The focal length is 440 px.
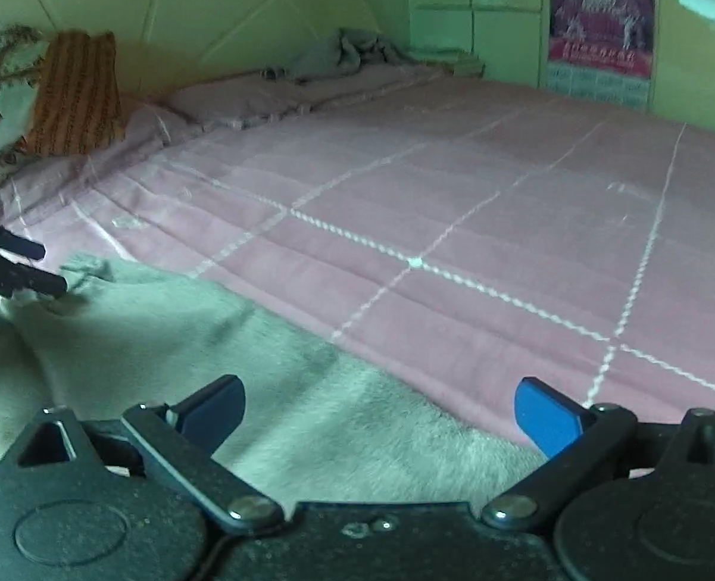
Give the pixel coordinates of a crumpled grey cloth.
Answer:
[342,50]

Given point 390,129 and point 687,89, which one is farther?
point 687,89

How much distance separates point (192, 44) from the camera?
99.4 cm

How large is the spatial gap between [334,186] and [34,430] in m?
0.54

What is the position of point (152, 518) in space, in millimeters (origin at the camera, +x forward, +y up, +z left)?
(52, -33, 30)

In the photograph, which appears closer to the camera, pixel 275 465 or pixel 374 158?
pixel 275 465

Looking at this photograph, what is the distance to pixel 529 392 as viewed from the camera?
0.404 ft

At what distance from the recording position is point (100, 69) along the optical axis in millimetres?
727

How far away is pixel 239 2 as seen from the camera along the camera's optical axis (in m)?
1.05

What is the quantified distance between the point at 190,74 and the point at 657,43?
5.052 ft

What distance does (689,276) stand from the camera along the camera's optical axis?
354 millimetres

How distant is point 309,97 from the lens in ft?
3.34

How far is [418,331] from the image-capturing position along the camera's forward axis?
0.34m

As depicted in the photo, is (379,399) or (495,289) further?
(495,289)

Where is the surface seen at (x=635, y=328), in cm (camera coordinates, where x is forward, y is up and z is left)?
(30.9, -3.2, -22.6)

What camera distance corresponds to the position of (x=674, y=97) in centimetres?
116.2

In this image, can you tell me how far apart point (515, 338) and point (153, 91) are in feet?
3.48

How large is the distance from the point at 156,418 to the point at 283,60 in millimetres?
1384

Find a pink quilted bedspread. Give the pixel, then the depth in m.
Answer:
(515, 230), 0.449 m

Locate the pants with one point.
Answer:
(156,348)
